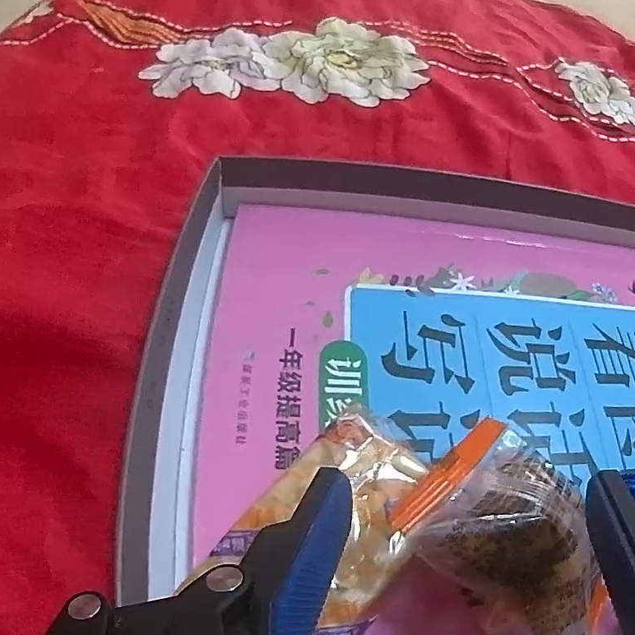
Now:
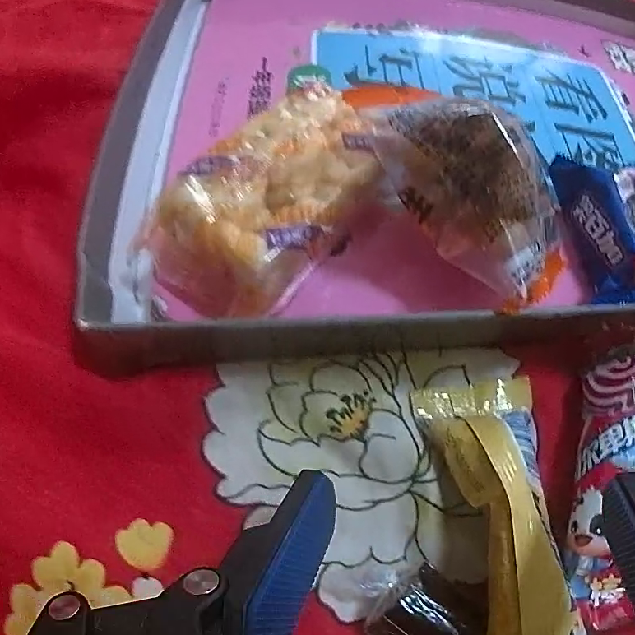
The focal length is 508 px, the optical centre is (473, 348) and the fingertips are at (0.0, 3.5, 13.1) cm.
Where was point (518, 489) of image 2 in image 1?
out of view
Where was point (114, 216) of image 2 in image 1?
[146, 543]
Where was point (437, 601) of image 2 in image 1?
out of view
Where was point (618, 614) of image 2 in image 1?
out of view
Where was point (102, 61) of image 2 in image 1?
[109, 317]
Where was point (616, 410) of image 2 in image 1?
out of view
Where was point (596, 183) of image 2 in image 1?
out of view
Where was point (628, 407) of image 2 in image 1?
out of view
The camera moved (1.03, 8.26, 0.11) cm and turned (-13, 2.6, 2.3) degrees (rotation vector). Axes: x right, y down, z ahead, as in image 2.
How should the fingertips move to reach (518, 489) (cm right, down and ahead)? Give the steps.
Same point in image 1: out of view, so can't triangulate
Depth by eye ≈ 13.3 cm
Right of the camera = (x − centre x) × depth / focal length = (518 − 473) × 13.3 / 508 = 1.2 cm
Down from the camera = (y − centre y) × depth / focal length = (489 − 348) × 13.3 / 508 = 3.7 cm
From the fingertips = (right, down, depth) − fingertips = (1.2, 3.7, 13.3) − (0.0, 3.5, 13.1) = (1.2, 0.2, 0.2) cm
Between the fingers? yes
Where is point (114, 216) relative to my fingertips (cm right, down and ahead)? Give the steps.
Same point in image 1: (146, 543)
Lens distortion: too large to triangulate
Depth by eye ≈ 12.9 cm
Right of the camera ≈ -11.5 cm
Down from the camera ≈ -4.2 cm
From the fingertips = (right, down, depth) − fingertips = (-11.5, -4.2, 12.9) − (0.0, 3.5, 13.1) = (-11.5, -7.7, -0.2) cm
Between the fingers? no
